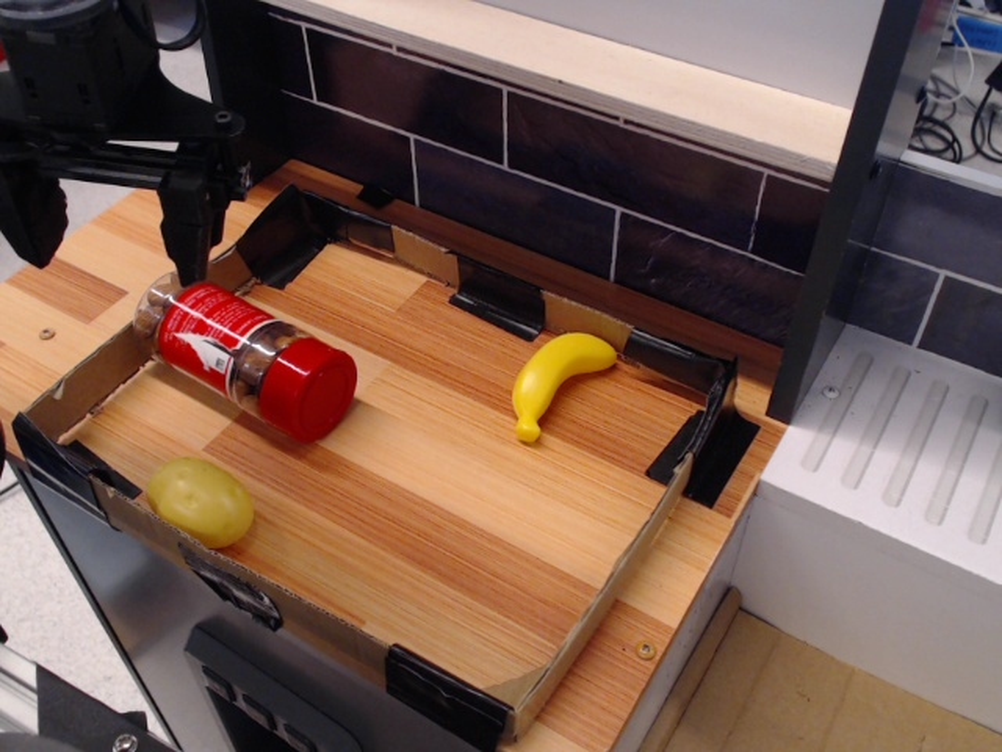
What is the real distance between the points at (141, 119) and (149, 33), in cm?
3.3
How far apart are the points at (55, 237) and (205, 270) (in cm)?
6.1
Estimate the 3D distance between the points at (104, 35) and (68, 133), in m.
0.034
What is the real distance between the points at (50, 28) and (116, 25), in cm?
3.1
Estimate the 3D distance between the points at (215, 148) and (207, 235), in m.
0.030
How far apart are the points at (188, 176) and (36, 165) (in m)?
0.054
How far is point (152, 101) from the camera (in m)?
0.307
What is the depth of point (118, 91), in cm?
29.3
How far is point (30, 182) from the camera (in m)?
0.327
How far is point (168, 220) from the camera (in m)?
0.318
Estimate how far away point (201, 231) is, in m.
0.321
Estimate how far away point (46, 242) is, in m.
0.344
